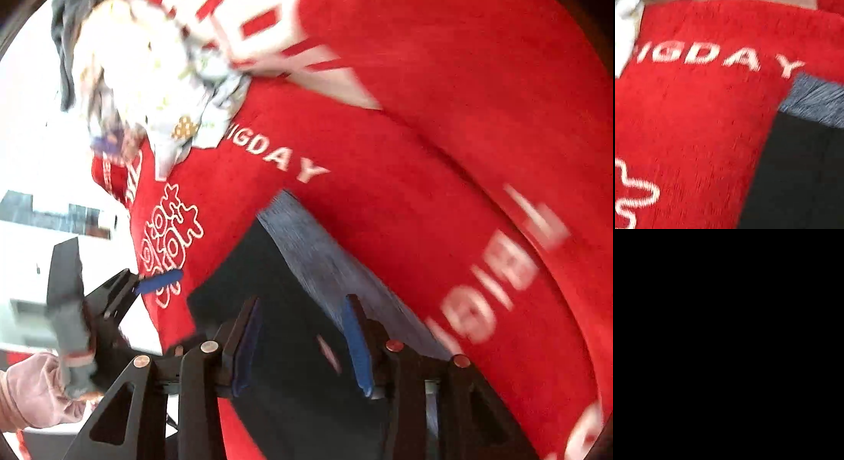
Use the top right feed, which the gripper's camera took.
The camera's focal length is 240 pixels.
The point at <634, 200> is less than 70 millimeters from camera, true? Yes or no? No.
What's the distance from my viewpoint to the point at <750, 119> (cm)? 18.7 centimeters.
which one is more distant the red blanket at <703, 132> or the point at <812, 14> That's the point at <812, 14>.
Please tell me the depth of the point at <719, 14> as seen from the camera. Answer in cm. Depth: 25.8 centimeters.
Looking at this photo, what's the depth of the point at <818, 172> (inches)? About 5.8 inches.
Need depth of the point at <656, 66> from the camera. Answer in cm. Approximately 22.8 centimeters.
